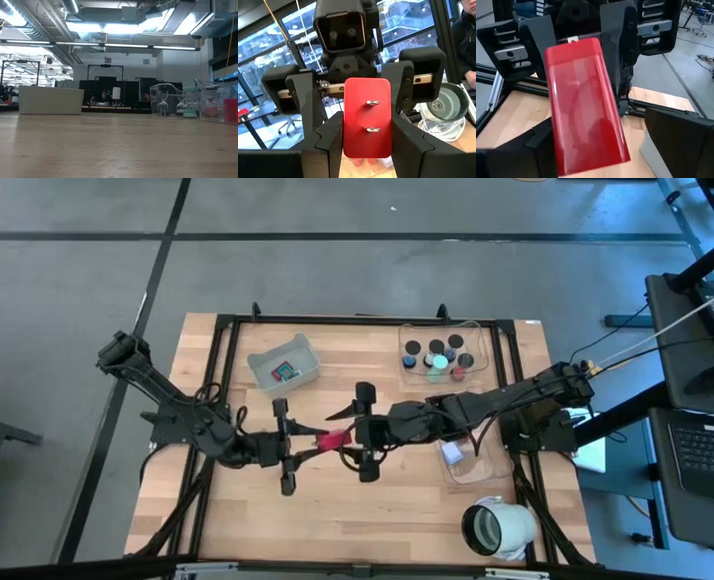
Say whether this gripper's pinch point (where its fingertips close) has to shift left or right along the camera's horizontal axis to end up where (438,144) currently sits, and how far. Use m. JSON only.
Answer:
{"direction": "right", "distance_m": 0.027}

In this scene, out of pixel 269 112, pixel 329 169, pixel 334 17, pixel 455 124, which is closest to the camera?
pixel 329 169

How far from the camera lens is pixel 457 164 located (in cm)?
4.5

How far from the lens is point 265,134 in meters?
3.558

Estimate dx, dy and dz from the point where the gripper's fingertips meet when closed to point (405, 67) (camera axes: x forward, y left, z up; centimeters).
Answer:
(3.9, -3.9, 3.9)

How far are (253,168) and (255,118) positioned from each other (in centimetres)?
254.1

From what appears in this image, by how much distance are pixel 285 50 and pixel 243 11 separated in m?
1.006

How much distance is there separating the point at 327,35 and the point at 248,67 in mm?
4140

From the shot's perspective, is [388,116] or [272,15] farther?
[272,15]

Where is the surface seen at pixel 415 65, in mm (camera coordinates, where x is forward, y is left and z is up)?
(170, -60, 25)

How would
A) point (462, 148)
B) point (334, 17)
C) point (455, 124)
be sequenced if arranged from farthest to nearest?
point (455, 124), point (462, 148), point (334, 17)

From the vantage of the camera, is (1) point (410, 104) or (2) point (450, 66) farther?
(2) point (450, 66)

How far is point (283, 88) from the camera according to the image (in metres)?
0.182

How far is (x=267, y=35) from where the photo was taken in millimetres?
3236

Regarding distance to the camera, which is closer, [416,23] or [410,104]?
[410,104]

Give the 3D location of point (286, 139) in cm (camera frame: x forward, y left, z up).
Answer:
(299.6, 134.6, -97.4)

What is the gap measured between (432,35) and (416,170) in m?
3.585

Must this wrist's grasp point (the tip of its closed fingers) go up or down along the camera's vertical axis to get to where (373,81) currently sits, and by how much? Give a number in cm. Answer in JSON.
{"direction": "up", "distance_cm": 2.4}

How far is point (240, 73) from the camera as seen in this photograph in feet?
11.654

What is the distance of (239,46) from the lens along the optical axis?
10.986 ft

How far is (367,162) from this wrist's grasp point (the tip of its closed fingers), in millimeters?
501

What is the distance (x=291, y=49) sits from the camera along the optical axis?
3.753 feet

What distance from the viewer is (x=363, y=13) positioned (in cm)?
14.6

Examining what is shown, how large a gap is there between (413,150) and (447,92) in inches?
19.87

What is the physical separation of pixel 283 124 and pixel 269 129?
1.385 ft

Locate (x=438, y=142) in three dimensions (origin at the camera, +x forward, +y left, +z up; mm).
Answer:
(66, -33, -22)

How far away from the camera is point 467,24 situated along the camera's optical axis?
1.058m
